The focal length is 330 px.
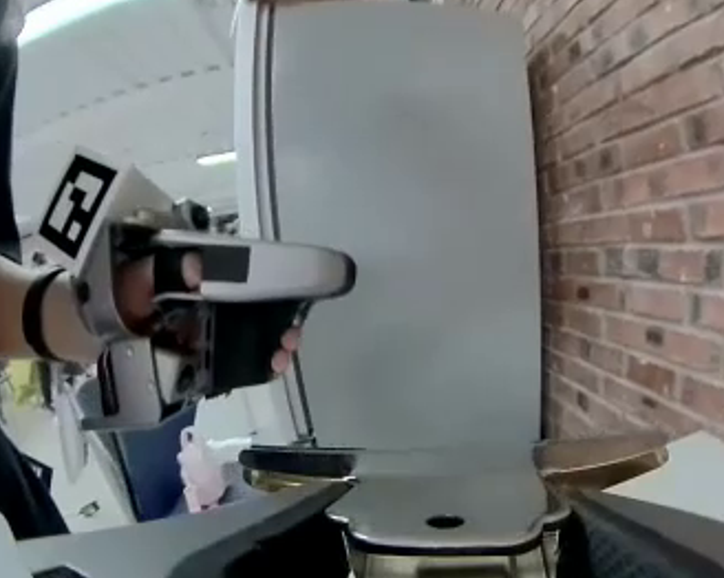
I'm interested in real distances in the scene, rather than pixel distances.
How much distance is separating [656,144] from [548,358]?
0.555 meters

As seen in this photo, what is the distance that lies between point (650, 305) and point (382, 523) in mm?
550

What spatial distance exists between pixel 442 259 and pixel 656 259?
0.373m

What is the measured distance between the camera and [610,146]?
457mm

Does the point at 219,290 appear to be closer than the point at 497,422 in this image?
Yes

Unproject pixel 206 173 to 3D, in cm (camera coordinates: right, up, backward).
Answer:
(-200.0, 145.4, -423.1)

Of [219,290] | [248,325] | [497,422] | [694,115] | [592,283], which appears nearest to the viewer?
[219,290]

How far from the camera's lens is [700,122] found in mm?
271

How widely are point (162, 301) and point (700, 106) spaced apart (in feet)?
1.949

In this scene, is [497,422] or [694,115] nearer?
[694,115]

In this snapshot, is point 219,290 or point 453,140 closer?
point 219,290

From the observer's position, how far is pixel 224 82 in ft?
10.229

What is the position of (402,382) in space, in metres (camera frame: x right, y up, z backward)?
(0.076, -0.184, -0.642)

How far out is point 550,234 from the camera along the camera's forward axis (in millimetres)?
683

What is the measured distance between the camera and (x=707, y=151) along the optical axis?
26.9 centimetres

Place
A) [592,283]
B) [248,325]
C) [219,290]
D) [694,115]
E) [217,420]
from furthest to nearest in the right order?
[217,420], [592,283], [694,115], [248,325], [219,290]

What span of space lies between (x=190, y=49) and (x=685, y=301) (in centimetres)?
361.2

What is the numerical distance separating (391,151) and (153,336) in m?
0.523

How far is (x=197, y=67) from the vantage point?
2841 mm

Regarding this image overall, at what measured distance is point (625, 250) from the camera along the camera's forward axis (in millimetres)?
446

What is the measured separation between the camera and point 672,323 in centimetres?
35.1

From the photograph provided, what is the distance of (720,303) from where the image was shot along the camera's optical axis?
26.7 cm

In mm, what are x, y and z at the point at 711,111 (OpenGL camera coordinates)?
(412, 244, -251)
